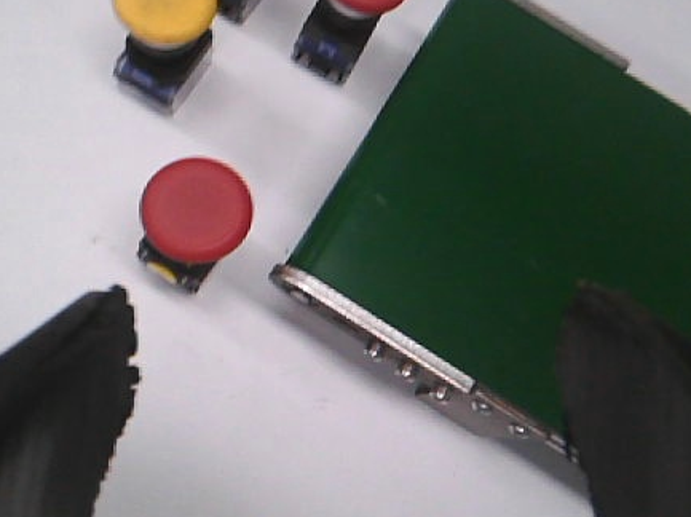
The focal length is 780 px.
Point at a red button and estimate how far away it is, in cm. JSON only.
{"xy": [197, 203], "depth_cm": 27.0}
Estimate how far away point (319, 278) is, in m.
0.277
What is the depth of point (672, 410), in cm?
8.7
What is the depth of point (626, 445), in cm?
9.7
